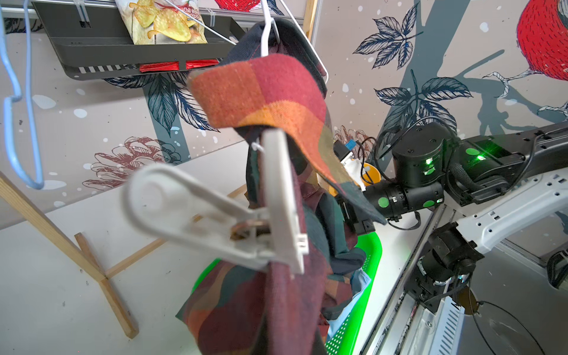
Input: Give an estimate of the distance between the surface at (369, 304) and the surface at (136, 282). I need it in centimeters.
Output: 51
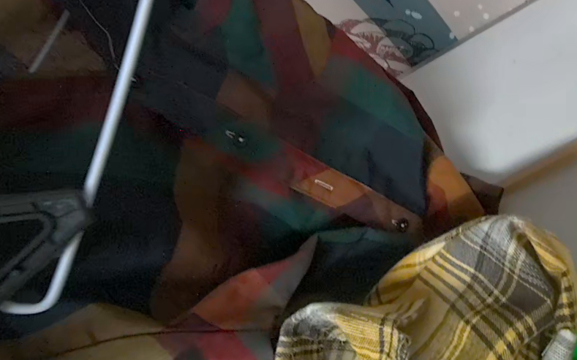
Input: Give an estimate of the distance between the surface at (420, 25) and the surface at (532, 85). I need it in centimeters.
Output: 22
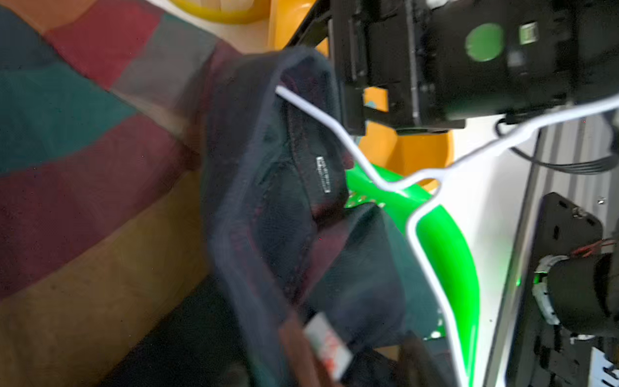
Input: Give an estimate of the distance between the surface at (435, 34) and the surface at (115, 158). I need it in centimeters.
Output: 14
